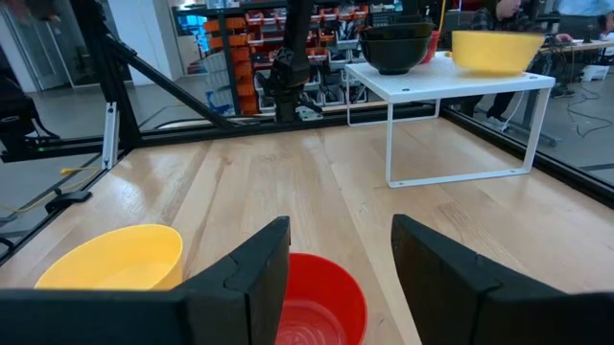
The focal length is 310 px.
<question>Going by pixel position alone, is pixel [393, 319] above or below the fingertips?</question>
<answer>below</answer>
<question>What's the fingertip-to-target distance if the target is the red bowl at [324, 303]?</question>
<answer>17.9 cm</answer>
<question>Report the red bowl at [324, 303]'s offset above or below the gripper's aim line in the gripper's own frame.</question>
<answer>13.9 cm down</answer>
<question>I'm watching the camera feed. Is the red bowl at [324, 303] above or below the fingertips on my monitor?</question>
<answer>below</answer>
